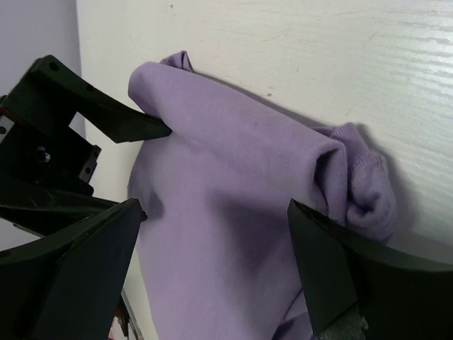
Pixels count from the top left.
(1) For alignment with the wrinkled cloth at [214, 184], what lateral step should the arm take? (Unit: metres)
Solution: 0.002 meters left.
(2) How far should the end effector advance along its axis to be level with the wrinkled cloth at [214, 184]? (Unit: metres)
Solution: Roughly 0.035 meters.
